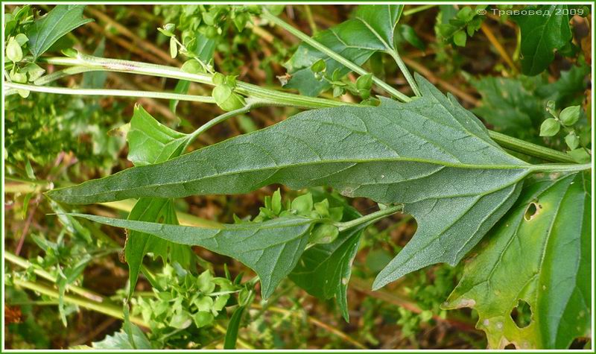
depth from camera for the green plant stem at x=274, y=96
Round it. 20 cm
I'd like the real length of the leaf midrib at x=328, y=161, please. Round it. 10 cm
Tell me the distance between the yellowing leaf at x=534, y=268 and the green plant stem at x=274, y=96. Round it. 7 cm
